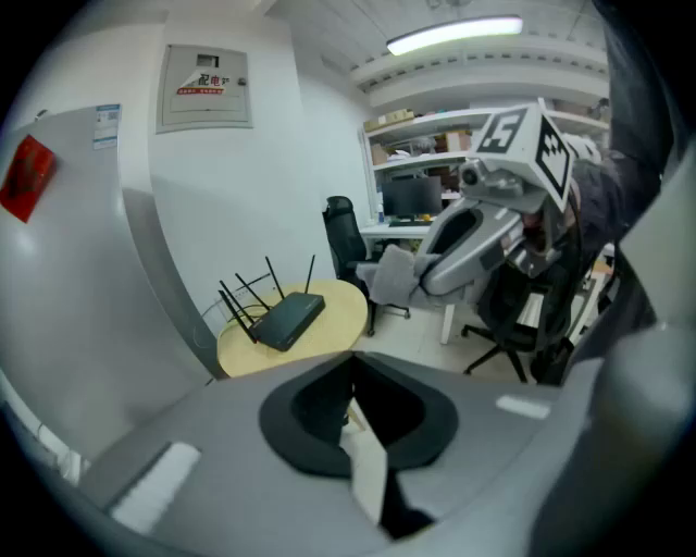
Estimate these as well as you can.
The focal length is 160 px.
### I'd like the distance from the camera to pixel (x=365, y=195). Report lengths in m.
That's 1.447 meters.

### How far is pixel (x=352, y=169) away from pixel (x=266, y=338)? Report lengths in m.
Roughly 1.415 meters in a straight line.

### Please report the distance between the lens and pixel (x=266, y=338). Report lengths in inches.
Roughly 15.7 inches from the viewpoint.

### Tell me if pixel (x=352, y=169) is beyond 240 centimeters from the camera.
No.

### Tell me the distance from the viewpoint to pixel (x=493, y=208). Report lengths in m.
It's about 0.107 meters away.

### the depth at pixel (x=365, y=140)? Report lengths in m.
1.291 meters, roughly.

